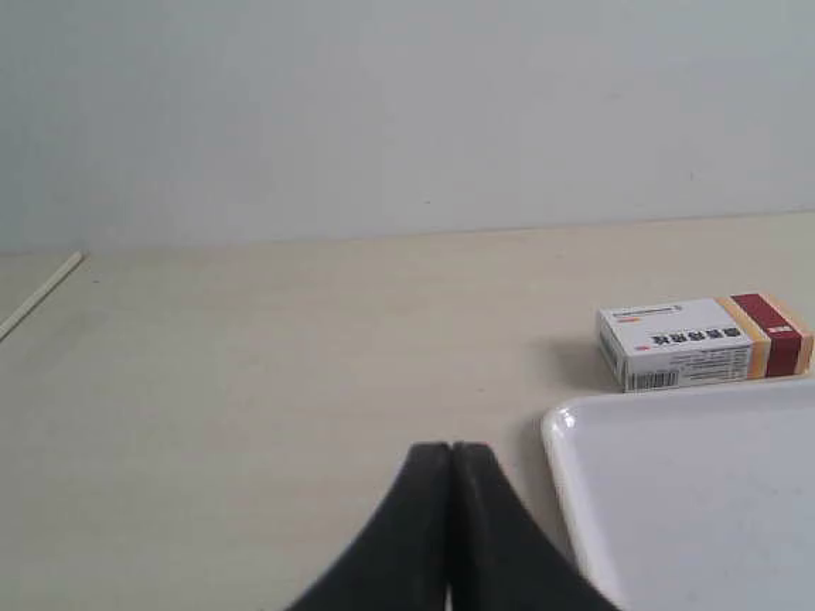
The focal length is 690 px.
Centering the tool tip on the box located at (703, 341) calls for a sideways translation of 158 millimetres to the right.
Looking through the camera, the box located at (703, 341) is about 439 millimetres away.
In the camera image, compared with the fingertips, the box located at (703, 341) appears higher.
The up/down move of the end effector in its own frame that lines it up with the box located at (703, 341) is 102 millimetres down.
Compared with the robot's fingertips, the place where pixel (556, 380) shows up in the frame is higher.
